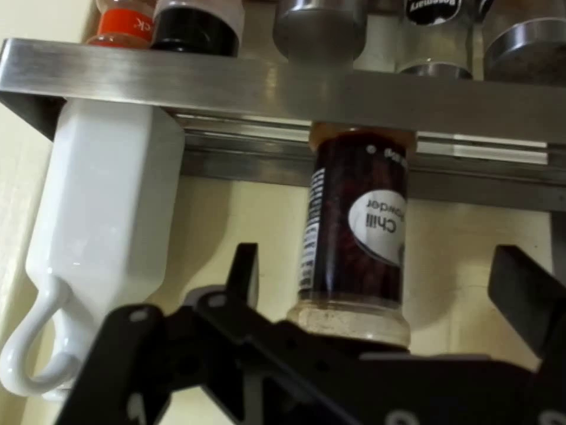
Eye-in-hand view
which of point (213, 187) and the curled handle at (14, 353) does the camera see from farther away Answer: point (213, 187)
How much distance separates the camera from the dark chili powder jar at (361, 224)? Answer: 6.5 inches
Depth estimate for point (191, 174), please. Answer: 9.9 inches
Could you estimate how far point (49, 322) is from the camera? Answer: 8.2 inches
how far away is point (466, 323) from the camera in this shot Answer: 9.1 inches
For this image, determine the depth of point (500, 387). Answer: 3.4 inches
